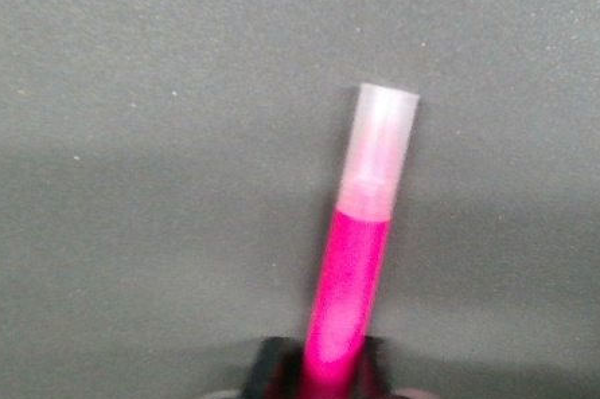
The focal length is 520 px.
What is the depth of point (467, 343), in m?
0.16
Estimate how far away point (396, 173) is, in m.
0.14
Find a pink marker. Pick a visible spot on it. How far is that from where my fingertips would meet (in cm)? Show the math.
Where the fingertips would meet: pixel (325, 393), depth ≈ 16.4 cm
Pink marker: pixel (385, 109), depth ≈ 13.6 cm
Forward = object depth − fingertip depth = 13.6 − 16.4 = -2.8 cm
Right of the fingertips ≈ 1.7 cm
Down from the fingertips ≈ -8.5 cm
Distance = √(forward² + right² + down²) = √((-2.8)² + 1.7² + (-8.5)²) = 9.1 cm
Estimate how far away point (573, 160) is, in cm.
15.0
